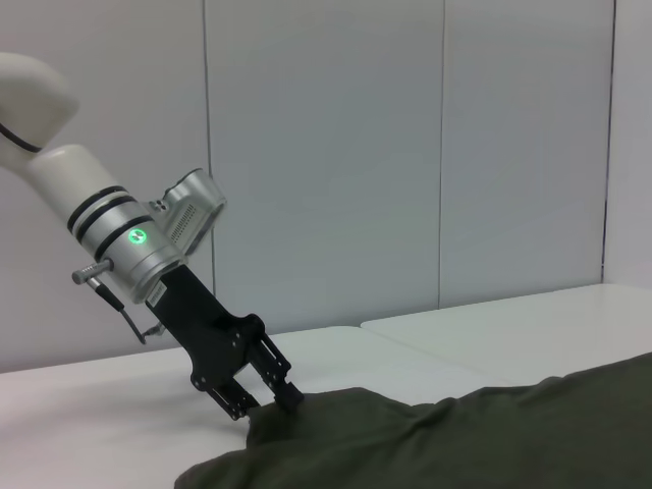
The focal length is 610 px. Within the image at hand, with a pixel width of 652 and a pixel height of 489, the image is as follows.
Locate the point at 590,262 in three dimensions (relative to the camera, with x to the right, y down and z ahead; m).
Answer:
(0.519, 0.033, 1.251)

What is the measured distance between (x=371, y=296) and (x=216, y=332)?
50.5cm

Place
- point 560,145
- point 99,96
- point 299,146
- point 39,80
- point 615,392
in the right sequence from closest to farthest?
point 39,80
point 615,392
point 99,96
point 299,146
point 560,145

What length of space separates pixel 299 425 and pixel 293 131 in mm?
486

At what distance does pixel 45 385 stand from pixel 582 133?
1015 mm

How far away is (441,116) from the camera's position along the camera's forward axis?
103.0cm

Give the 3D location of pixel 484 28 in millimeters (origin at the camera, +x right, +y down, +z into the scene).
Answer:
(257, -368, 1049)

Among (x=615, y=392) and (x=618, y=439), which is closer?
(x=618, y=439)

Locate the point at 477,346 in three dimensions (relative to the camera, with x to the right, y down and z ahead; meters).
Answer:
(0.193, 0.134, 0.821)

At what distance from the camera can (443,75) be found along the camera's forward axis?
3.351ft

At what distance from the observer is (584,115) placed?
1.193m

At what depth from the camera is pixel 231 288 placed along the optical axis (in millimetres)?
887

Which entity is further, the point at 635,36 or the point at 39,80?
the point at 635,36

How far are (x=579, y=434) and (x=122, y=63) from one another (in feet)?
2.170

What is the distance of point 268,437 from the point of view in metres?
0.524

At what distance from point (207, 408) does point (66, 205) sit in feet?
0.775

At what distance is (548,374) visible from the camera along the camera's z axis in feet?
2.306

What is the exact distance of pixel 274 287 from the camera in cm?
91.9

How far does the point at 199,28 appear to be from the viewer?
820mm

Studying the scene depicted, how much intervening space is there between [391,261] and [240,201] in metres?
0.283

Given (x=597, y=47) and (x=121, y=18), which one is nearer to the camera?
(x=121, y=18)

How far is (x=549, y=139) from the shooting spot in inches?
45.56

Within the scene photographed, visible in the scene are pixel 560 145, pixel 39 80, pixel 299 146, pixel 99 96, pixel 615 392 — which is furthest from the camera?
pixel 560 145
